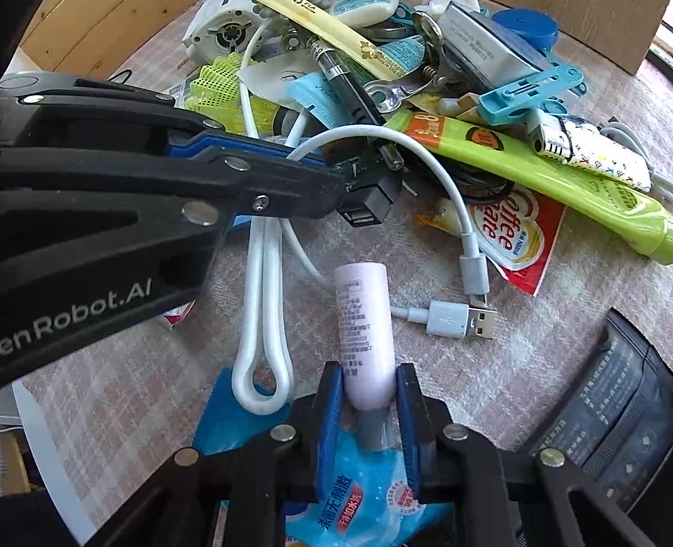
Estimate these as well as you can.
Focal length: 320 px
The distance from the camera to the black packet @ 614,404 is 8.6 centimetres.
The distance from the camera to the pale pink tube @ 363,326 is 11.2 centimetres.
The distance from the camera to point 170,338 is 15.9 centimetres.
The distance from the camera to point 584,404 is 9.0 centimetres.
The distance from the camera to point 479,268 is 11.4 centimetres.
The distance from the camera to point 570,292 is 11.6 centimetres.
